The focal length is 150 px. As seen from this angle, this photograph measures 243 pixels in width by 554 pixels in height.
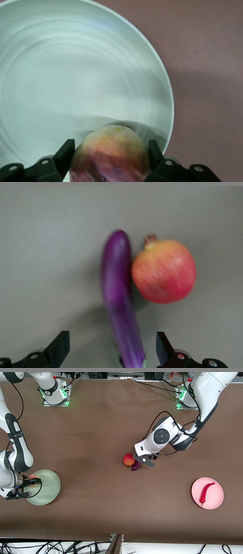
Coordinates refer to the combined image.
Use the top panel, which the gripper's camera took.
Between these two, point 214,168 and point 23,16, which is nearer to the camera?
point 23,16

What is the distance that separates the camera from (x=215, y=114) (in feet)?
0.557

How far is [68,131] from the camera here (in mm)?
178

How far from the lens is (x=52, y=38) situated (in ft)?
0.503

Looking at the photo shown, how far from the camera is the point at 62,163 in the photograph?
120 millimetres

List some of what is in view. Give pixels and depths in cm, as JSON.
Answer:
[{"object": "peach", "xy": [110, 156], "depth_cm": 12.0}, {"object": "plate", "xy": [68, 75], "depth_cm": 16.3}]

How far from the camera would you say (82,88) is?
16.6 centimetres

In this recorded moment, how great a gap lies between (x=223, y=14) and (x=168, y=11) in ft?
0.182

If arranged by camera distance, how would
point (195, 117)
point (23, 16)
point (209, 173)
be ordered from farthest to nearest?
point (195, 117), point (23, 16), point (209, 173)

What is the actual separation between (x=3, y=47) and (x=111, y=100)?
0.126 meters

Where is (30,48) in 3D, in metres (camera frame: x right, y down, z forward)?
(-0.098, -0.046, 0.155)

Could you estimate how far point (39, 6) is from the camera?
0.450ft

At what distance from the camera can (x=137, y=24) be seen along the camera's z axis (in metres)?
0.152

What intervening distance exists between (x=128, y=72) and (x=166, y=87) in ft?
0.140

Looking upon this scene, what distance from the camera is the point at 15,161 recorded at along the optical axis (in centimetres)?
18.3

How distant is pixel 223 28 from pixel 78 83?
0.164 meters

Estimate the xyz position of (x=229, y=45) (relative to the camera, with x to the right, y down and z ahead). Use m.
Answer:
(0.112, -0.049, 0.153)
